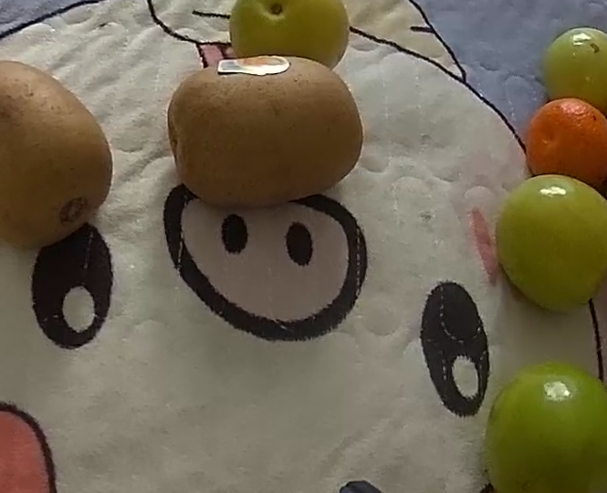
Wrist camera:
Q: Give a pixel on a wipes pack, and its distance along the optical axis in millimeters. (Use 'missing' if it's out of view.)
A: missing
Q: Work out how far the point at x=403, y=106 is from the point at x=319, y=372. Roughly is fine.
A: 121mm
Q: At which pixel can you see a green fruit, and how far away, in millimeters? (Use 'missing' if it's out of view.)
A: x=287, y=18, 238mm
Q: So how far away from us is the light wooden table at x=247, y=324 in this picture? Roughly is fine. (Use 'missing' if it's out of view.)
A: missing
